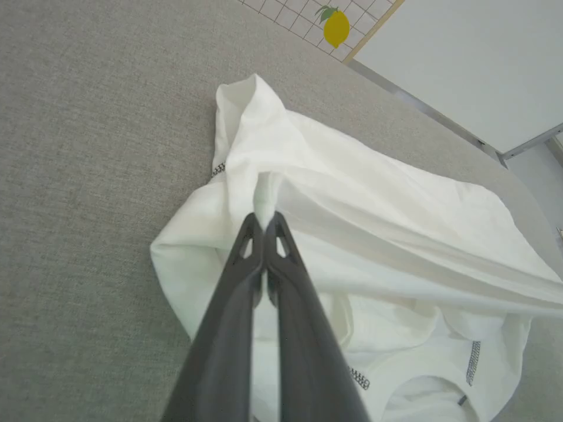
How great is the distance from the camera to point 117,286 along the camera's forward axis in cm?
14.3

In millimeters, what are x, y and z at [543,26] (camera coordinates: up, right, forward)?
(637, 904, 996)

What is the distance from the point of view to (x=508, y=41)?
1046 mm

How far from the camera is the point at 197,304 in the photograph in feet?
0.481

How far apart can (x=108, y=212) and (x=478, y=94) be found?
1.522m

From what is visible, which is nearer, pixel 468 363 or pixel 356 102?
pixel 468 363

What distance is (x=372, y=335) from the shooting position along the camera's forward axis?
20.3cm

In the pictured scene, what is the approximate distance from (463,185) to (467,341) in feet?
0.621

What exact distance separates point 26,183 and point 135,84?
102mm

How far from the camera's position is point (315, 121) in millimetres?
268

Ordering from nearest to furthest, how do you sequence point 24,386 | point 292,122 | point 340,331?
point 24,386, point 340,331, point 292,122

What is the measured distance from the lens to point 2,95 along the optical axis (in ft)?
0.471

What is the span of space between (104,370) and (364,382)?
15.7 cm

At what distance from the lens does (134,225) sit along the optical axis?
159 millimetres

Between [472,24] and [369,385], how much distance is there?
1.245m

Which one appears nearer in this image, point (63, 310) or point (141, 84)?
point (63, 310)

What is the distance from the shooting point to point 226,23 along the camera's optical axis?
0.939ft

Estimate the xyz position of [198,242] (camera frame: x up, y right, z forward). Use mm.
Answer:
(-17, -45, 154)

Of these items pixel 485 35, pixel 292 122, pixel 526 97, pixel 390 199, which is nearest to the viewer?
pixel 292 122

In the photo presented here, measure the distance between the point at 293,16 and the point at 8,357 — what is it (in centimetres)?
92.6

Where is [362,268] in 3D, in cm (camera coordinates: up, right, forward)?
(-3.8, 5.4, 20.2)

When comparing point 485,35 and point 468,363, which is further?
point 485,35

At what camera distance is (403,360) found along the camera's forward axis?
0.223 m
